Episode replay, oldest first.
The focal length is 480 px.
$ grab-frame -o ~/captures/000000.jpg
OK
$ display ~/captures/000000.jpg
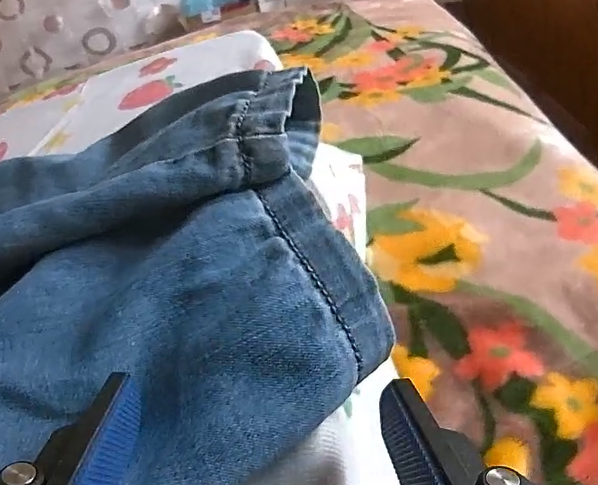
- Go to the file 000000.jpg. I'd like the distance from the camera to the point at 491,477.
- ~2.8 inches.
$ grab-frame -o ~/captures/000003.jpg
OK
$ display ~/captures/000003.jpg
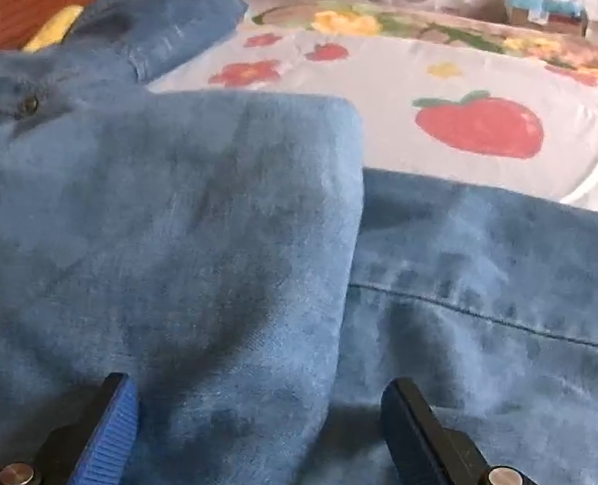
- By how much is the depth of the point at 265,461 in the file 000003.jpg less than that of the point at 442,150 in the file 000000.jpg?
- 21.3 inches.
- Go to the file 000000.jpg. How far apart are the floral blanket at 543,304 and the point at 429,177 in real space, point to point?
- ~9.5 inches.
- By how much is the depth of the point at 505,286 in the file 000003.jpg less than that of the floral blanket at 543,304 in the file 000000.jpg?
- 10.7 inches.
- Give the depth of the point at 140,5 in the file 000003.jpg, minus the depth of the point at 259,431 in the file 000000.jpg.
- 10.0 inches.
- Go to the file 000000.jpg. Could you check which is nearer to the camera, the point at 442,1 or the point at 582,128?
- The point at 582,128.
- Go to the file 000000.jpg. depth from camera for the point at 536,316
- ~16.7 inches.
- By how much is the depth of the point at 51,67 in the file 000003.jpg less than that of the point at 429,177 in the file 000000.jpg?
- 12.6 inches.
